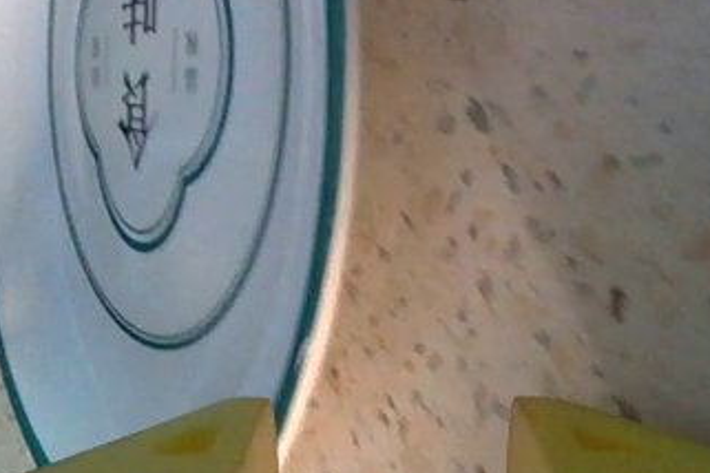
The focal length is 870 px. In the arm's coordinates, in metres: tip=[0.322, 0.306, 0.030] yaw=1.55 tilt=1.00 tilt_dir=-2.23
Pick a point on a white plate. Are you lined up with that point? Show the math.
White plate: at (162, 118)
Going straight down, the gripper lands at: (518, 411)
Offset right in the picture: about -0.086 m
Offset up in the picture: about 0.041 m
Picture right, in the arm's axes = (cos(yaw), sin(yaw)) = (cos(1.55), sin(1.55)) = (0.021, 1.000)
Picture up, in the arm's axes = (-sin(yaw), cos(yaw)) = (-1.000, 0.021)
Move = offset right * picture right + offset up * picture up = -0.086 * (0.021, 1.000) + 0.041 * (-1.000, 0.021) = (-0.043, -0.085) m
Target = tip + move = (0.322, 0.306) + (-0.043, -0.085) = (0.279, 0.221) m
Length of the move = sqrt((-0.043)^2 + (-0.085)^2) = 0.095 m
Lined up (within 0.02 m)? 0.095 >= 0.02, so no
